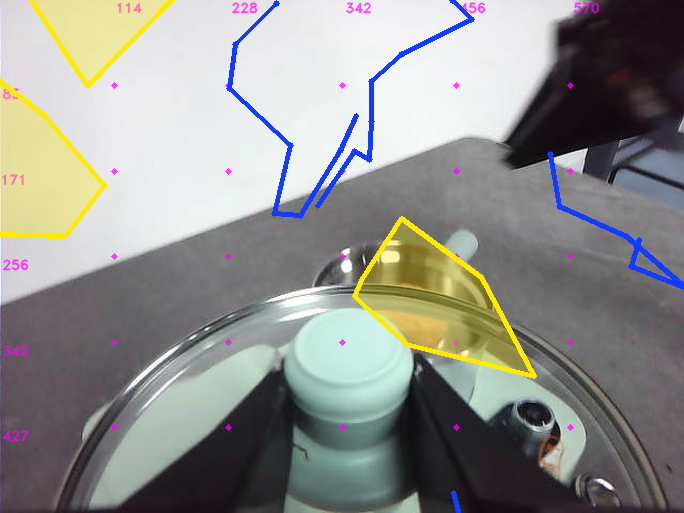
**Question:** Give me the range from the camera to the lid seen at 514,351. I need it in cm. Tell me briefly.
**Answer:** Close to 16 centimeters.

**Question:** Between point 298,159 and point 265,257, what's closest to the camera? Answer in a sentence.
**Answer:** That's point 265,257.

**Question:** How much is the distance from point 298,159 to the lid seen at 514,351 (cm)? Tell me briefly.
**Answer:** Straight line: 69 centimeters.

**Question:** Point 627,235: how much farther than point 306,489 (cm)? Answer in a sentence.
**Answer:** Point 627,235 is farther by 66 centimeters.

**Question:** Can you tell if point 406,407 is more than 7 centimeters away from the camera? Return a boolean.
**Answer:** True

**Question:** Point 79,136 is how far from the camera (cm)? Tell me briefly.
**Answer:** 58 centimeters or so.

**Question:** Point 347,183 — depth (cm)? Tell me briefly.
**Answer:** Around 89 centimeters.

